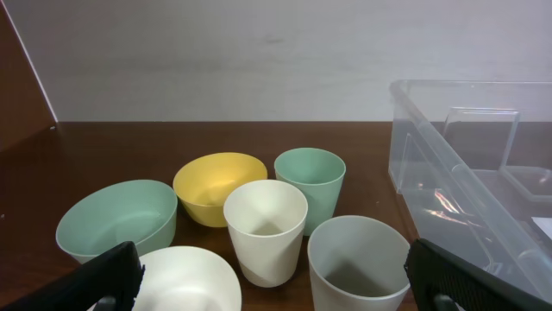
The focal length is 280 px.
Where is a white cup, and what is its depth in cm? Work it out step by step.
Location: (265, 206)
Edge pixels: (257, 181), (286, 280)
Size in pixels = √((286 − 257)² + (280 − 181)²) = 103 px
Actual size ≈ 9.9 cm
Depth = focal length × actual size ÷ size in pixels = 280 × 9.9 ÷ 103 = 26.9 cm
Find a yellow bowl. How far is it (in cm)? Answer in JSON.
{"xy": [210, 177], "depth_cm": 41.1}
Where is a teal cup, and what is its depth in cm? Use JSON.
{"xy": [309, 168], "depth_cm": 35.1}
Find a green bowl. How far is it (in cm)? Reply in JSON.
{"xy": [127, 212], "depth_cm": 35.6}
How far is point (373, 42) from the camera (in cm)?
54.1
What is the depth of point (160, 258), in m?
0.254
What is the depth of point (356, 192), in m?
0.404
